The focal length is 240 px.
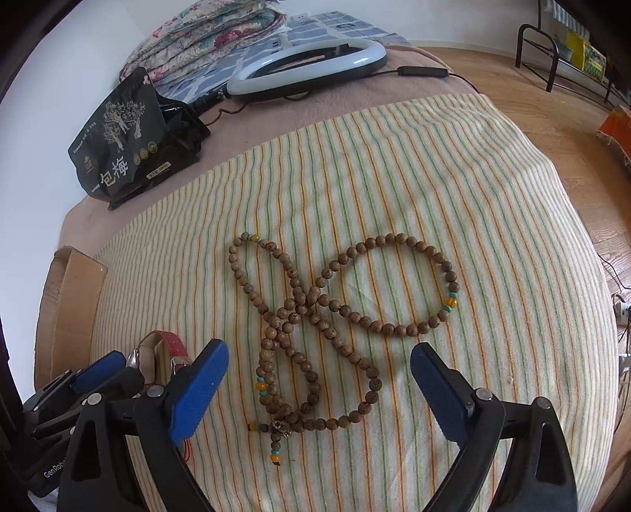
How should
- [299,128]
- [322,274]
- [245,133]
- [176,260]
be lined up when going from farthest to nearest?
1. [245,133]
2. [299,128]
3. [176,260]
4. [322,274]

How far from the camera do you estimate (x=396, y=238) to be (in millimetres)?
137

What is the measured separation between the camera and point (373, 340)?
0.125 metres

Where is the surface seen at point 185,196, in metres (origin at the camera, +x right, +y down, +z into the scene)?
(-0.139, -0.082, 0.219)

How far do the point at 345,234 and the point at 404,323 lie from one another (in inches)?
2.58

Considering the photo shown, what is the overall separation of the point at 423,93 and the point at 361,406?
0.293 metres

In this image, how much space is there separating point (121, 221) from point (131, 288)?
0.149 m

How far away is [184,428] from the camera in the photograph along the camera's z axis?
61 millimetres

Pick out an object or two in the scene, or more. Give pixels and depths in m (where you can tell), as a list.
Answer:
- long brown bead necklace (312, 297)
- towel (394, 166): 0.160 m

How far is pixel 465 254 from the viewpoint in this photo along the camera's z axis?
0.127m

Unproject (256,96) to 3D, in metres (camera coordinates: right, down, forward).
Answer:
(-0.078, -0.225, 0.240)

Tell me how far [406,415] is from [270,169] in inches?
8.08

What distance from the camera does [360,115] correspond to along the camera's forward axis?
19.3 centimetres

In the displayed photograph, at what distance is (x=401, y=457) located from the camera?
0.321 ft

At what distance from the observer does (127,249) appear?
0.227 m

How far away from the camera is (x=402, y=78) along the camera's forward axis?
0.214 metres

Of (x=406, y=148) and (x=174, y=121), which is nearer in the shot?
(x=406, y=148)

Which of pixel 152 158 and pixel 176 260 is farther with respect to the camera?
pixel 152 158
